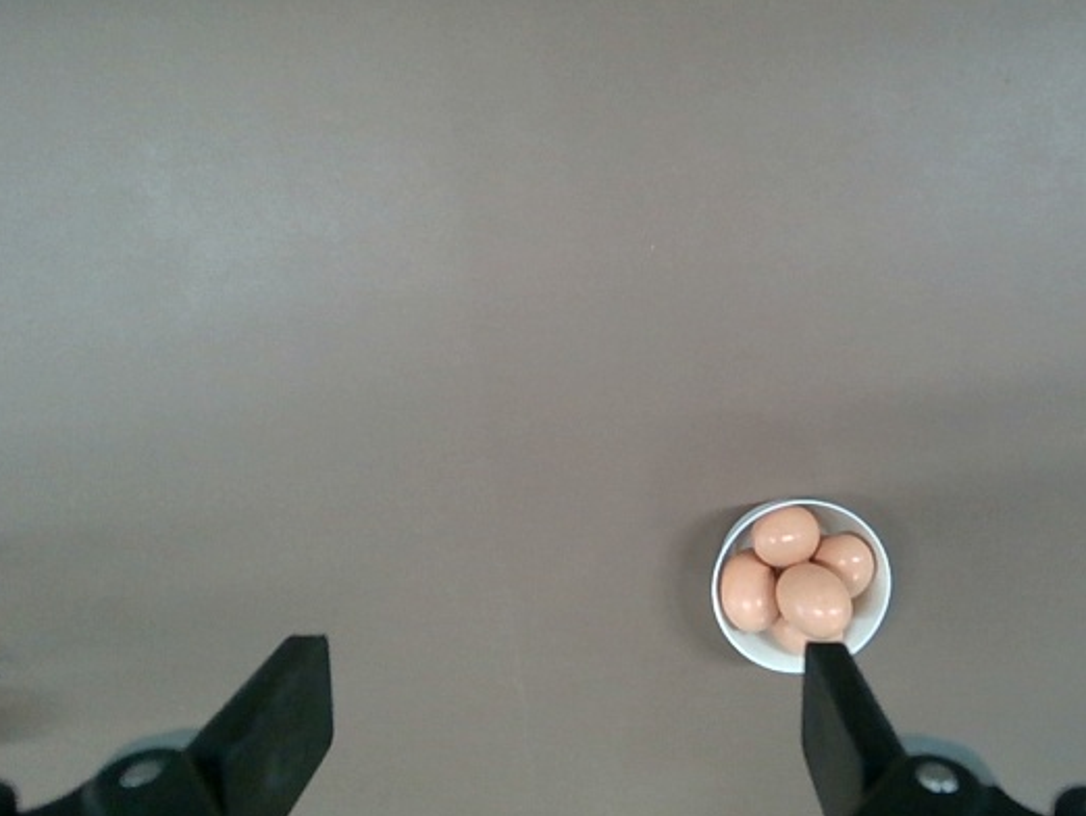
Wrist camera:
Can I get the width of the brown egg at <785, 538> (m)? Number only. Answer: 0.046
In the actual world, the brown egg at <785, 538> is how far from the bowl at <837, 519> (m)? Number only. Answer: 0.049
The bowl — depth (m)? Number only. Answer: 0.548
